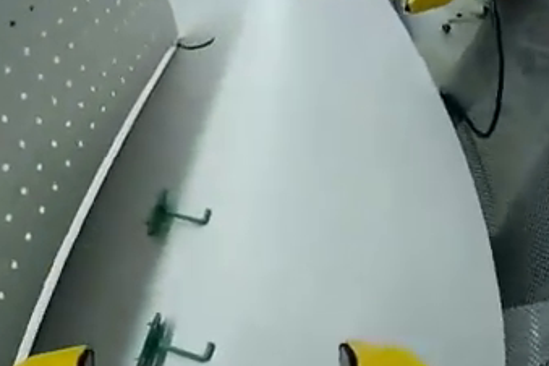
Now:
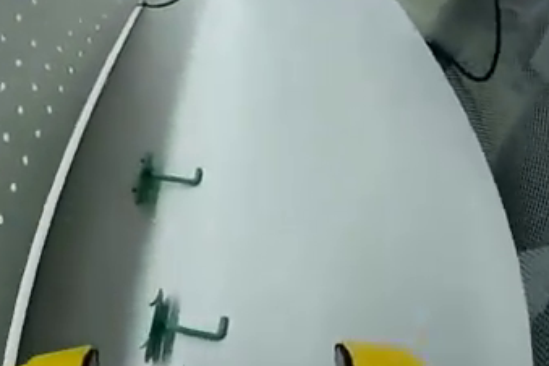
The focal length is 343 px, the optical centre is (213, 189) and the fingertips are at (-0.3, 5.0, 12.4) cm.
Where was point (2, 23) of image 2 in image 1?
[41, 64]
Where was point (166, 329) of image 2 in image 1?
[159, 347]
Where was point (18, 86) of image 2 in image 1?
[53, 121]
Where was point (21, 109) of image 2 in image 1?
[55, 142]
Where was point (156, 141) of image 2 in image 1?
[175, 179]
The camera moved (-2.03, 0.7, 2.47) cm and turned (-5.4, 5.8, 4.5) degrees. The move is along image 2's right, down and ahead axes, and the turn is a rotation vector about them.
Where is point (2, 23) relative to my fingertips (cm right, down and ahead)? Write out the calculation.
Match in image 1: (41, 64)
Lens distortion: too large to triangulate
Estimated depth: about 18.7 cm
Right of the camera: about -14.9 cm
Down from the camera: about -11.7 cm
From the fingertips = (right, down, depth) - fingertips = (-14.9, -11.7, 18.7) - (-0.3, 5.0, 12.4) = (-14.6, -16.7, 6.3) cm
Between the fingers? no
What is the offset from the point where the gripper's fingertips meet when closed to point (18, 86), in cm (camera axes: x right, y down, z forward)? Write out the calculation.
Match in image 1: (53, 121)
Lens distortion: too large to triangulate
Estimated depth: about 21.4 cm
Right of the camera: about -14.3 cm
Down from the camera: about -7.5 cm
From the fingertips = (right, down, depth) - fingertips = (-14.3, -7.5, 21.4) - (-0.3, 5.0, 12.4) = (-14.0, -12.5, 9.0) cm
Between the fingers? no
